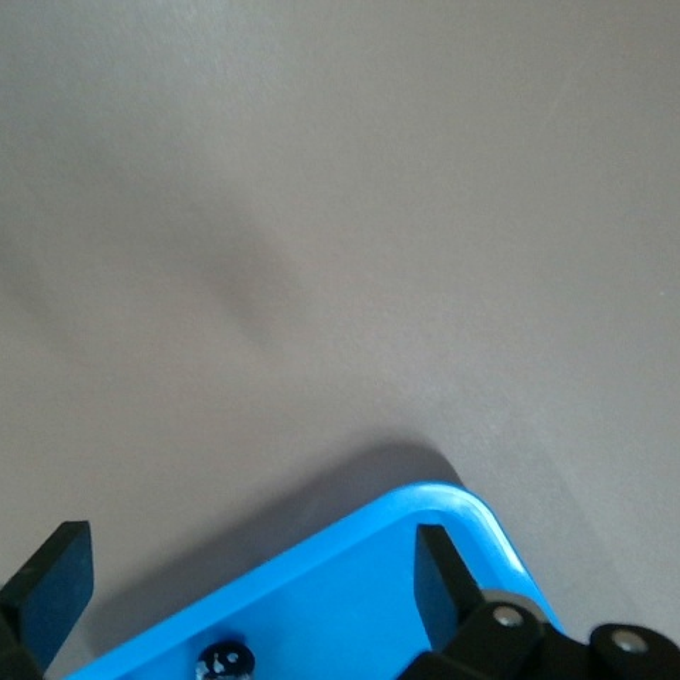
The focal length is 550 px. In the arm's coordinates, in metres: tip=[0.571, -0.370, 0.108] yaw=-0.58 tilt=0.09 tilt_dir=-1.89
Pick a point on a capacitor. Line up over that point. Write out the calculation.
Capacitor: at (224, 660)
Going straight down, the gripper lands at: (261, 429)
Error right in the picture ≈ -0.022 m
Error up in the picture ≈ -0.120 m
Picture right, in the arm's axes = (cos(yaw), sin(yaw)) = (cos(-0.58), sin(-0.58)) = (0.836, -0.548)
Picture up, in the arm's axes = (-sin(yaw), cos(yaw)) = (0.548, 0.836)
Move = error right × picture right + error up × picture up = -0.022 × (0.836, -0.548) + (-0.120) × (0.548, 0.836) = (-0.084, -0.088) m
Target = tip + move = (0.571, -0.370) + (-0.084, -0.088) = (0.487, -0.458) m
Length of the move = √((-0.084)² + (-0.088)²) = 0.122 m
Lined up already (within 0.02 m)? 0.122 ≥ 0.02, so no
